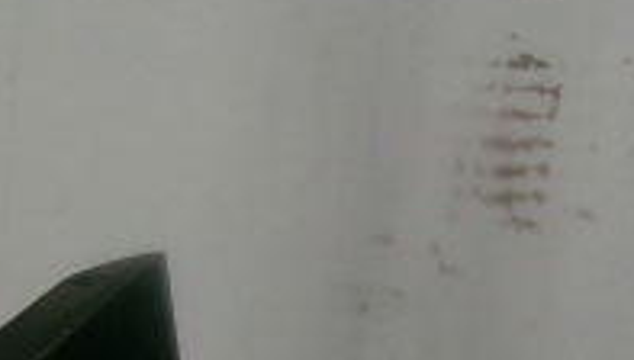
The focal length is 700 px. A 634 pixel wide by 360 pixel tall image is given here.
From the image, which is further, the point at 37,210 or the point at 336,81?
the point at 37,210

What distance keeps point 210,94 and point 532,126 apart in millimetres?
144

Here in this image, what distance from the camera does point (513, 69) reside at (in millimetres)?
287

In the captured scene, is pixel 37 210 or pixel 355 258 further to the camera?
pixel 37 210

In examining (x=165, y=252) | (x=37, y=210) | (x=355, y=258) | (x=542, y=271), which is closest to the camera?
(x=542, y=271)

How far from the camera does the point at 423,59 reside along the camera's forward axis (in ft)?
0.983

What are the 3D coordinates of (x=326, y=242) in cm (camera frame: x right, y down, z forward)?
(0.5, 2.8, 31.0)

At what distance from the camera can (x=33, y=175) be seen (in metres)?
0.361

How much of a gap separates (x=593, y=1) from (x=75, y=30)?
0.235 m

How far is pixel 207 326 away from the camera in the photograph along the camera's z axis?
328mm

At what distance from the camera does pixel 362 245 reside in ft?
1.000

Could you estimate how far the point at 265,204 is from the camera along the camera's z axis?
1.052ft

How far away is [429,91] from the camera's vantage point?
11.74 inches

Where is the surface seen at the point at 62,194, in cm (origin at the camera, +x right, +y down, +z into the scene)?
(-11.9, 0.8, 35.5)

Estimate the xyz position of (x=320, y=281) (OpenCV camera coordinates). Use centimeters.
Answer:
(0.2, 4.5, 31.0)

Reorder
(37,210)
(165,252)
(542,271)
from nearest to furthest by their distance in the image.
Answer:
(542,271) → (165,252) → (37,210)

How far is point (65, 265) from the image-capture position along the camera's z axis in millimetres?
354

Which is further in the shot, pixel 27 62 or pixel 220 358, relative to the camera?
pixel 27 62

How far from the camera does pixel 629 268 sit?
0.267 m

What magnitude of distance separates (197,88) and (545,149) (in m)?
0.158

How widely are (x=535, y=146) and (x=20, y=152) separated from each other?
0.802 ft

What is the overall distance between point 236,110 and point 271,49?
31 mm

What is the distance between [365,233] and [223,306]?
0.076 metres
